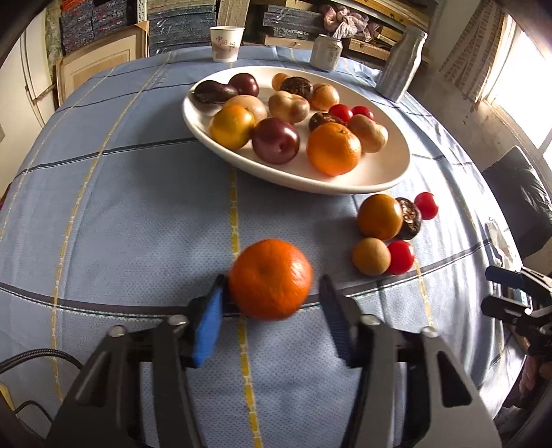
### How far is the orange near (270,279) from where the picture was taken, in centimetres?
It's 9.8 cm away.

### Can you tell how far the metal bottle near (400,73) is from the camera, in centimetres?
Estimated at 31.6 cm.

### Is the can near (326,51) more remote from the camera than the white oval bowl near (386,172)? True or false?
True

